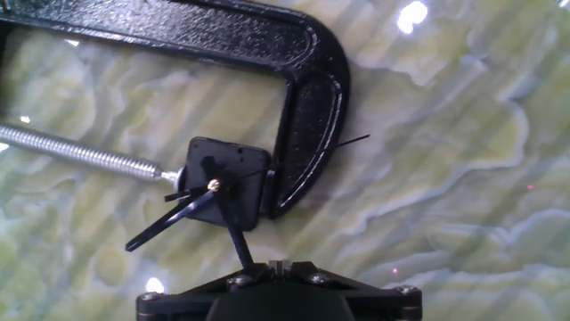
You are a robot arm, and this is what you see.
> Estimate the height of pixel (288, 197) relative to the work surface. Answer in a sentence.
It's 0.7 inches up.
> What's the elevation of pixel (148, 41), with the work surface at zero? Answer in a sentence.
It's 0.6 inches up.
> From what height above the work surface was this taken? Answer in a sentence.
The camera is at 10.7 inches.
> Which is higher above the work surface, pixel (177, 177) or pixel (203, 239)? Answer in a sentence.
It's pixel (177, 177).
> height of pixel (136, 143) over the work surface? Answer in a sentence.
Its height is 0.0 inches.
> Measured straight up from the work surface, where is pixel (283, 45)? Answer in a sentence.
Its height is 0.6 inches.
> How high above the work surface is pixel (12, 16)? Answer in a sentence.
It's 0.7 inches up.
